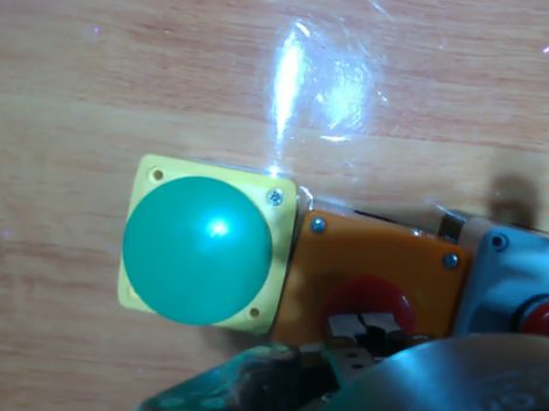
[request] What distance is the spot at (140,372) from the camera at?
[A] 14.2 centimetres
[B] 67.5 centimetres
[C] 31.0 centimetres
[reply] [C] 31.0 centimetres
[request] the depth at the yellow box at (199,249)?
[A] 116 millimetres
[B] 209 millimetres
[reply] [B] 209 millimetres
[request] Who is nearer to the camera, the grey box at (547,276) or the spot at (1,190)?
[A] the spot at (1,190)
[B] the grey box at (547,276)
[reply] [B] the grey box at (547,276)
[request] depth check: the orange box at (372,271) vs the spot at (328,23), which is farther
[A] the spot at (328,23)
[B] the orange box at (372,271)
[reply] [A] the spot at (328,23)
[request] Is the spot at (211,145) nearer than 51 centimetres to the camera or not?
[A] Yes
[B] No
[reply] [A] Yes
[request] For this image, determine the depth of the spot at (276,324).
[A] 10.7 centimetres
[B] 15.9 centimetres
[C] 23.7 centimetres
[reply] [C] 23.7 centimetres
